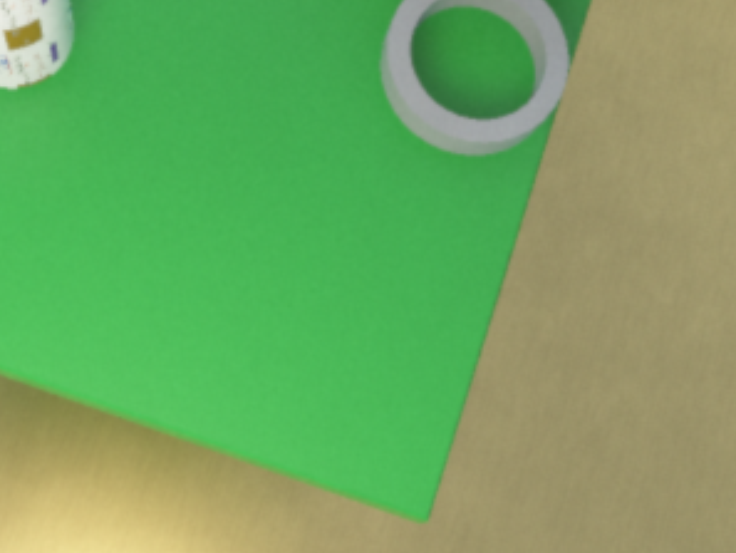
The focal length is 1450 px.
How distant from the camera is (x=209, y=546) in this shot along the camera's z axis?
5.278 ft

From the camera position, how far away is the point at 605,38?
180.8 centimetres

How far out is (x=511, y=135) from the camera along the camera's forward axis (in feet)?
2.546

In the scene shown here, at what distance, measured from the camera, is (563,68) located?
78.9 centimetres

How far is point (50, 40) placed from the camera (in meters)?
0.723

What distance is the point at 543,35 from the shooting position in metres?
0.791

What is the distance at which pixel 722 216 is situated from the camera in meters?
1.779

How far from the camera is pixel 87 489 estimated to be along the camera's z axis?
1603 mm

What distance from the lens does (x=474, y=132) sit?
0.773 m
